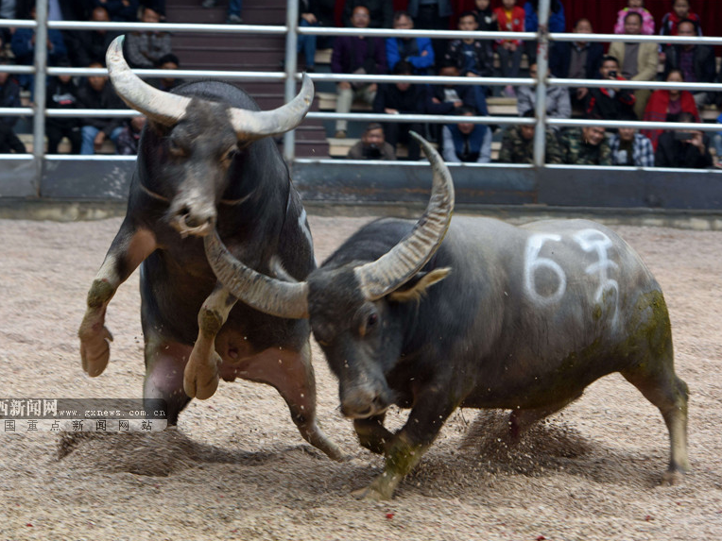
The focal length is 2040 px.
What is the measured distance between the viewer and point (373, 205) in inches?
745

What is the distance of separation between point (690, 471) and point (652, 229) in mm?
9891

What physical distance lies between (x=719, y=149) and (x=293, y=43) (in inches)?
188

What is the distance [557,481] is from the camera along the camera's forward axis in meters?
8.29

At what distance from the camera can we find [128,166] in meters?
18.5

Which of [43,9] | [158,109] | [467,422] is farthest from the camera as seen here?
[43,9]

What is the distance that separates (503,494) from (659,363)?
50.6 inches

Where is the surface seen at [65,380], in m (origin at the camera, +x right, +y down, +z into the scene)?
(-1.61, 0.60, 11.16)

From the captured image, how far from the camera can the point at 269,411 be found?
1087 centimetres

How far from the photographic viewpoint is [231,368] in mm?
9254

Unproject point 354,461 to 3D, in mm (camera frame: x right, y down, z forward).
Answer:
(-28, 873, 9350)

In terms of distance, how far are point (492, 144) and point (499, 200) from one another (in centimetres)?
261

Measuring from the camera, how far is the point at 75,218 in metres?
18.4

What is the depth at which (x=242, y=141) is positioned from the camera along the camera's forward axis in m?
7.87

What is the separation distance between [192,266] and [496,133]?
521 inches

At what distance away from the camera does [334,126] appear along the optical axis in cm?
2242

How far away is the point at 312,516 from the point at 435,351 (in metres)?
0.90

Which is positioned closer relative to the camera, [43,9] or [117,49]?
[117,49]

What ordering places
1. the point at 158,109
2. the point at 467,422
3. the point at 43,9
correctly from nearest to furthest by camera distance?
the point at 158,109
the point at 467,422
the point at 43,9

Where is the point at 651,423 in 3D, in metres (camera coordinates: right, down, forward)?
(1.49, 0.78, 10.48)

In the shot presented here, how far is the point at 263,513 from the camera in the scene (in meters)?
7.32

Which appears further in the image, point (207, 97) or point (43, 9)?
point (43, 9)

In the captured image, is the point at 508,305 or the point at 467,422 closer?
the point at 508,305
